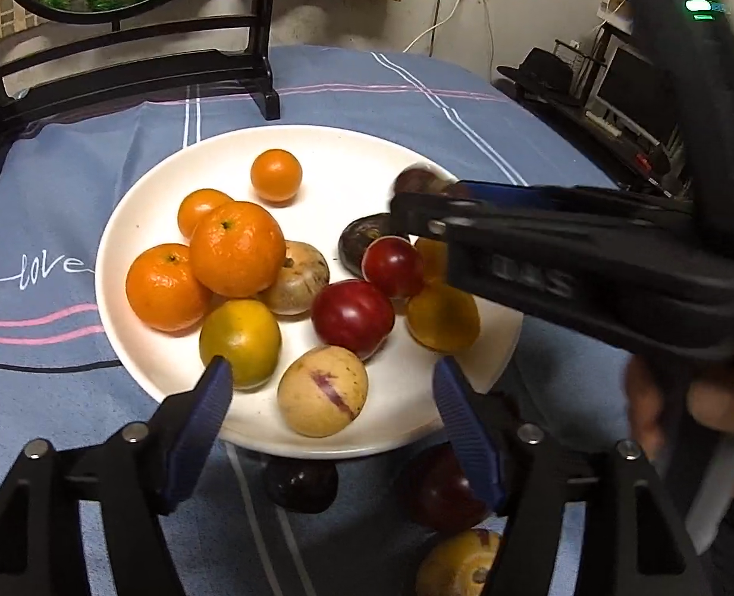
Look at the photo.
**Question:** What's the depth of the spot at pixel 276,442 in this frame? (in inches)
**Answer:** 5.1 in.

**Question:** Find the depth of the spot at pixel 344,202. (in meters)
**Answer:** 0.266 m.

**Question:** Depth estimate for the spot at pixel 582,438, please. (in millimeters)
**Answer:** 186 mm.

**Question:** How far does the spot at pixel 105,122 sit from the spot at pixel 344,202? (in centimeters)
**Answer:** 29.8 cm.

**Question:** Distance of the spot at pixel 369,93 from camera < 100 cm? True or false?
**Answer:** True.

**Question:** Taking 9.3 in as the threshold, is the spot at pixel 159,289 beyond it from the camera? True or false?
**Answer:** False.

